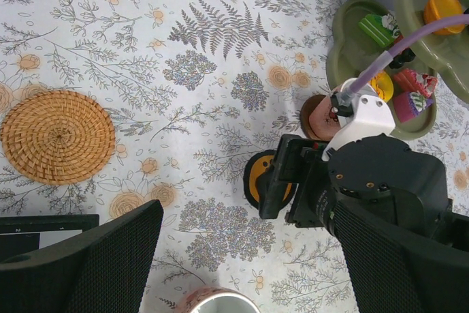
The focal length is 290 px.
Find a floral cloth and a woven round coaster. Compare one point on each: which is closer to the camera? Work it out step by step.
Floral cloth: at (201, 70), depth ≈ 40.6 cm
Woven round coaster: at (56, 130), depth ≈ 31.8 cm
Compare the depths: 31.8 < 40.6
Closer to the camera: woven round coaster
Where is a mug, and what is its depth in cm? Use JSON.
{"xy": [225, 312], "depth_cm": 33.3}
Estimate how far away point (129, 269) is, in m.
0.108
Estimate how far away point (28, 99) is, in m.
0.314
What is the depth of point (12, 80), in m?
0.315
